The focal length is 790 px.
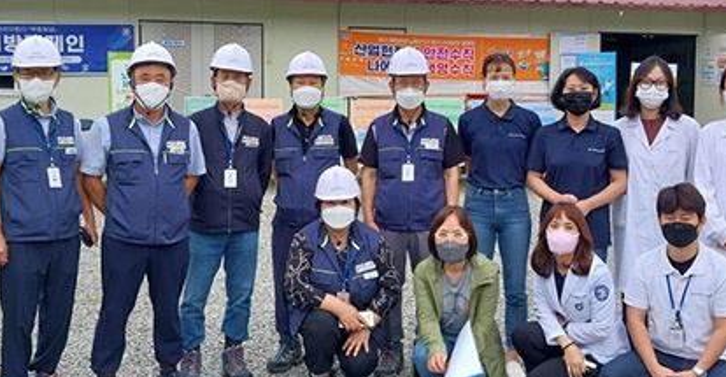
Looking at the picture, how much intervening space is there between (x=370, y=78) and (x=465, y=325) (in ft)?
26.1

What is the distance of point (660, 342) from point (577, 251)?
1.72 ft

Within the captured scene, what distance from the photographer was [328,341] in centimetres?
366

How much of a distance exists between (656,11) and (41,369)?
11.1 meters

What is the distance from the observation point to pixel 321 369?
12.1ft

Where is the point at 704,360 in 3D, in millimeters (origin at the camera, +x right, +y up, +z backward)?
(1437, -724, -3305)

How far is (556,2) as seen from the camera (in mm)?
11483

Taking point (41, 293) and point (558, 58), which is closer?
point (41, 293)

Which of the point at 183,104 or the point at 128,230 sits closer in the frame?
the point at 128,230

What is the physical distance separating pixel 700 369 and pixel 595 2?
9.19m

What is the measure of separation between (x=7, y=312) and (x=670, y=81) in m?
3.31

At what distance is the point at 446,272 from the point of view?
3714 mm

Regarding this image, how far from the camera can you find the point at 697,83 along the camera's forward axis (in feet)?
41.3

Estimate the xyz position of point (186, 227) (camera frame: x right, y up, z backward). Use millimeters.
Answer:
(-833, -182, -3720)

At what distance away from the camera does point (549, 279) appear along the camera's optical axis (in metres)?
3.63

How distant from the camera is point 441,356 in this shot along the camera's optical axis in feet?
11.5

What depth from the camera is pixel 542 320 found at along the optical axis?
3.62 metres

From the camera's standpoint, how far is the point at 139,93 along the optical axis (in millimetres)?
3607

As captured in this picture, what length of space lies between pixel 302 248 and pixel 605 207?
161 cm

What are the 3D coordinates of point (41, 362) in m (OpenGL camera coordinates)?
(-1.46, -0.79, -3.59)
